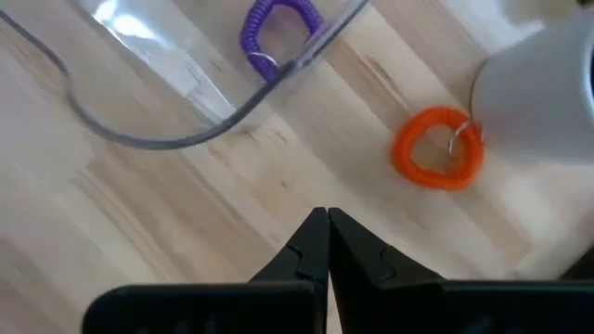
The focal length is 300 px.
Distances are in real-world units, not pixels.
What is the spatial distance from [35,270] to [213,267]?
0.353ft

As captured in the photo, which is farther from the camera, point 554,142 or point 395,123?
point 395,123

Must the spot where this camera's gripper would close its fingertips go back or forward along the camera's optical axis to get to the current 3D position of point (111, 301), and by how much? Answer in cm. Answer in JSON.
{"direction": "back", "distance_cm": 7.4}

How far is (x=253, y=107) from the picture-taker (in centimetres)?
18.1

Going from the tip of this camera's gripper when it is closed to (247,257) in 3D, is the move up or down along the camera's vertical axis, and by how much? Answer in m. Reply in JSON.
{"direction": "down", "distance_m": 0.036}

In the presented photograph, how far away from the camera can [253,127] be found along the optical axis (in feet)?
0.60

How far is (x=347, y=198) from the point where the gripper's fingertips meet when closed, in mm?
79

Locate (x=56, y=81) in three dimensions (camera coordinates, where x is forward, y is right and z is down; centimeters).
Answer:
(17.7, -14.4, -5.1)

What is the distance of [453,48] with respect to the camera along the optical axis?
0.18m

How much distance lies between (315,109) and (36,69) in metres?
0.17

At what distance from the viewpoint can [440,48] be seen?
0.601 feet

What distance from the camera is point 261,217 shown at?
185mm

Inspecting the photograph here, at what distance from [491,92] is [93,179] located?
0.774 ft

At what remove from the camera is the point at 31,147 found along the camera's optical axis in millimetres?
178

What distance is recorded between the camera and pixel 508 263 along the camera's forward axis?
192 mm

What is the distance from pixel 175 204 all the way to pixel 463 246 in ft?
0.59

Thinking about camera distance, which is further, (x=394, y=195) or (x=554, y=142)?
(x=394, y=195)

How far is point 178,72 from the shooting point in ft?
0.59

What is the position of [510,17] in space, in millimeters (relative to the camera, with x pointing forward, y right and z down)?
(183, 129, -92)

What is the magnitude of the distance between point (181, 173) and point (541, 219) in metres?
0.23

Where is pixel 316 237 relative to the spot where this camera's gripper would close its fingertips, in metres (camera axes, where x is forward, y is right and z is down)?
(-0.029, -0.006, 0.000)

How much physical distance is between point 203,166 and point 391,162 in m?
0.11

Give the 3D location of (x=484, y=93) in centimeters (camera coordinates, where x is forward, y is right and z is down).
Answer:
(17.2, 10.6, -4.3)

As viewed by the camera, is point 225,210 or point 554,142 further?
point 225,210

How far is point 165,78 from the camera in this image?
179 mm
